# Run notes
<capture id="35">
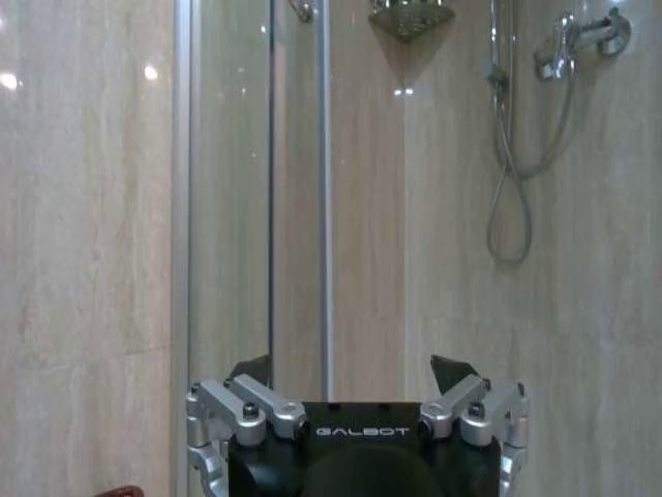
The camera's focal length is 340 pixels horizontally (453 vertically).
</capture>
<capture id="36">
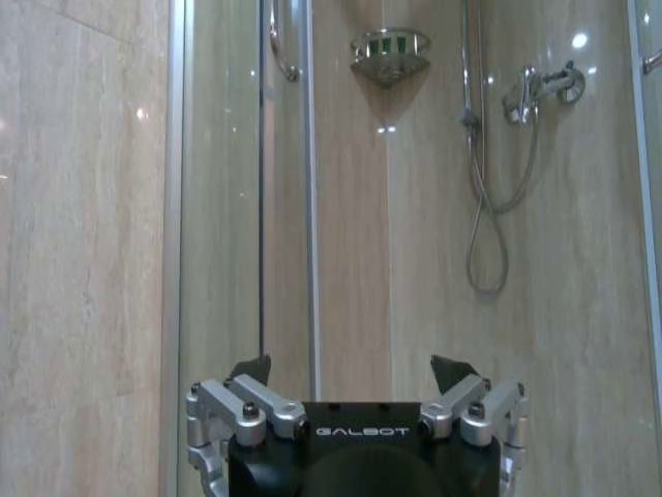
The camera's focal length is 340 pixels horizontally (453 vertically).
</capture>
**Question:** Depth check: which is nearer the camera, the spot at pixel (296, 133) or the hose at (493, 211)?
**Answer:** The spot at pixel (296, 133).

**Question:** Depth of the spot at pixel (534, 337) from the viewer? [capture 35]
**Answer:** Around 99.0 centimetres.

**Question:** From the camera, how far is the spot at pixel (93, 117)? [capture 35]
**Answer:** Around 69.6 centimetres.

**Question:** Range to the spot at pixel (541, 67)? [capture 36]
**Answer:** Around 100.9 centimetres.

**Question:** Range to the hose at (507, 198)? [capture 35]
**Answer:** Around 105.6 centimetres.

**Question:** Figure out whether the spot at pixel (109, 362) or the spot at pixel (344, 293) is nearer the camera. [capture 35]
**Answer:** The spot at pixel (109, 362).

